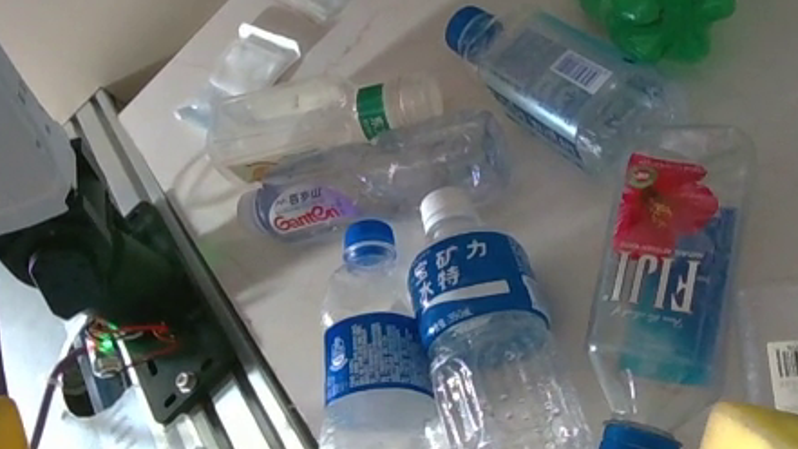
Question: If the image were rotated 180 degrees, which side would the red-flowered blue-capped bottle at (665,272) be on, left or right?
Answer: left

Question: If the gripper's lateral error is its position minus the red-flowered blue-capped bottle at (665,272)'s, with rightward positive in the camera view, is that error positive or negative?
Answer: negative

